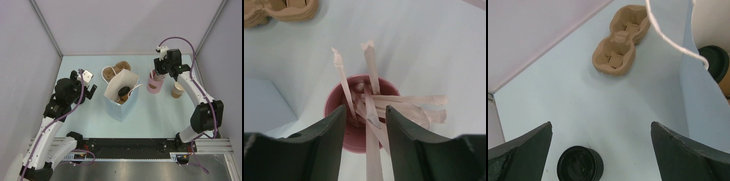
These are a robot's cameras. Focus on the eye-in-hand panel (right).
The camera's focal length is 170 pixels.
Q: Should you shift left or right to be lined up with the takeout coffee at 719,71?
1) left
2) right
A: 2)
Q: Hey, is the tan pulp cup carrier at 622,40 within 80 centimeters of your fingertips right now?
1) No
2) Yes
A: 2)
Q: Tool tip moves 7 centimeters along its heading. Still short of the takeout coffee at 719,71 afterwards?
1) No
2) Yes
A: 2)
